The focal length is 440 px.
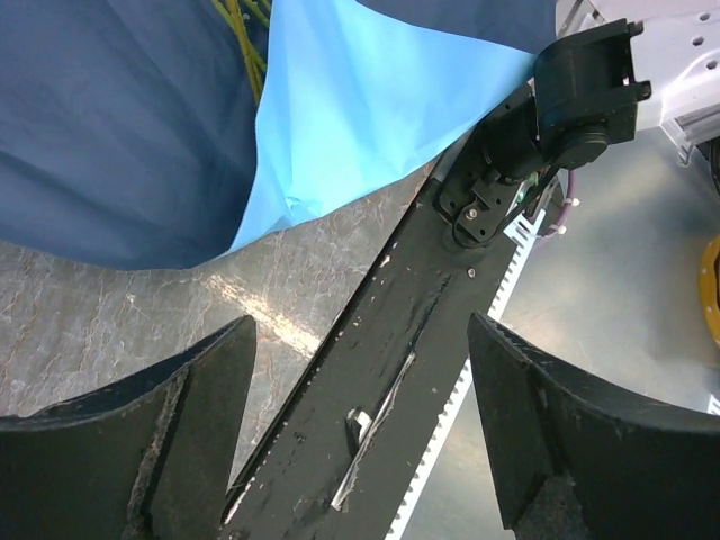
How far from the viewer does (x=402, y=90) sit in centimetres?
36.4

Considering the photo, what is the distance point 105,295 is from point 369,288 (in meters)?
0.19

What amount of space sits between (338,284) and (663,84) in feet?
0.86

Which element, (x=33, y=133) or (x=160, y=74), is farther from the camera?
(x=160, y=74)

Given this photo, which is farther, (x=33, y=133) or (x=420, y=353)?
(x=420, y=353)

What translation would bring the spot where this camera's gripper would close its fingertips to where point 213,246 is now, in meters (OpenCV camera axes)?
(-0.105, -0.036, 0.156)

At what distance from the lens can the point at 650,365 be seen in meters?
0.51

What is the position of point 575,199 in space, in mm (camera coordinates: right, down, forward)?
(225, -77, 472)

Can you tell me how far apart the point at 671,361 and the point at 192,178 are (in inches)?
22.17

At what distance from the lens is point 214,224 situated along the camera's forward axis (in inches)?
12.15

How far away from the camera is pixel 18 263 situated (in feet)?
0.84

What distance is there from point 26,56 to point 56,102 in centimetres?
3.2

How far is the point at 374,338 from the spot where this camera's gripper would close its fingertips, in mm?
206

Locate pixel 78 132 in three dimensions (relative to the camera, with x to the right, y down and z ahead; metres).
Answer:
(-0.186, -0.090, 0.281)

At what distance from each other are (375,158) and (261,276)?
5.18 inches

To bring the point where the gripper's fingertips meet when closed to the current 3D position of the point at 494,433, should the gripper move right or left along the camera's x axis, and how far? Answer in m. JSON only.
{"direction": "right", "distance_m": 0.037}

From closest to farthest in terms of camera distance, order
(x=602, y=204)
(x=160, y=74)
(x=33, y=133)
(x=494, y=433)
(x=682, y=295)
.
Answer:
(x=494, y=433), (x=33, y=133), (x=160, y=74), (x=602, y=204), (x=682, y=295)

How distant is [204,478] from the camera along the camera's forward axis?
0.10 m

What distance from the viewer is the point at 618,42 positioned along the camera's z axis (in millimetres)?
306

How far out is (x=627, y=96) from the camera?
0.29 m

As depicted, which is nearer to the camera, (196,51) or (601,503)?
(601,503)

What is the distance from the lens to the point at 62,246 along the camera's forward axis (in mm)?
267

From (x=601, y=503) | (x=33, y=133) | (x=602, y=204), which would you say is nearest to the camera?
(x=601, y=503)

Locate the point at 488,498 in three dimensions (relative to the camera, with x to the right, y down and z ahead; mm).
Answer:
(106, 197, 378)

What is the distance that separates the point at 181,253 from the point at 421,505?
26.5cm

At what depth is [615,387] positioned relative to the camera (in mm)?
88

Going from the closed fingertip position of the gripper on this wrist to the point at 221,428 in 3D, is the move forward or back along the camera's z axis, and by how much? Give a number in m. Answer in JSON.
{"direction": "back", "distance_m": 0.033}
